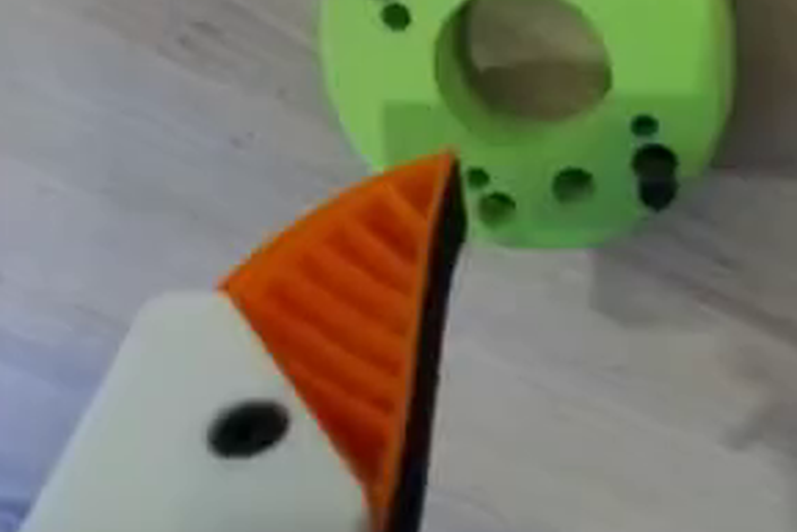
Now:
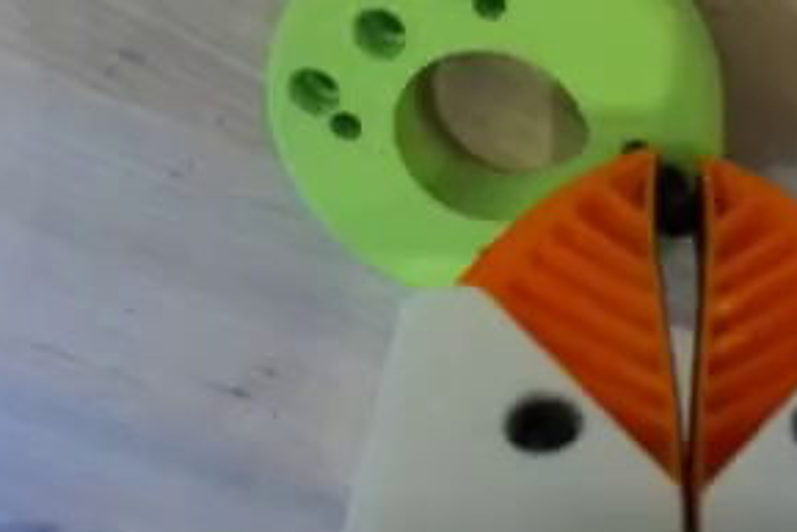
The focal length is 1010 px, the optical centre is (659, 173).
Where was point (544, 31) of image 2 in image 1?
out of view
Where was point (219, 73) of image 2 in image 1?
[286, 45]
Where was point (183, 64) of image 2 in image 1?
[253, 37]
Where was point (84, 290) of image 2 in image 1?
[139, 256]
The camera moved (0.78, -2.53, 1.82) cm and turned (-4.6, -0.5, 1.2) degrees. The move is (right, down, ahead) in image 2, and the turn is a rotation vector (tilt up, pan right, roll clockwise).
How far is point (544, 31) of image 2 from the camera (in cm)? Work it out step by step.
Match in image 1: out of view, so can't triangulate
Depth by eye ≈ 19.8 cm
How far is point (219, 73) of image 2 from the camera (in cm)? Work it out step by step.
Match in image 1: (286, 45)
Lens distortion: small
With the camera's turn undone = (286, 45) rotated by (4.6, 0.5, -1.2) degrees = (288, -30)
Shift in y = -30 - 73 = -103 px
Pixels from centre = -30 - 173 = -203 px
Depth = (focal length * move down - pixels from centre * move ahead) / shift = (1010 * (-2.53) - (-203) * 1.82) / (-103) = (-2555.3 - (-369.46)) / (-103) = -2185.84 / (-103) = 21.2 cm
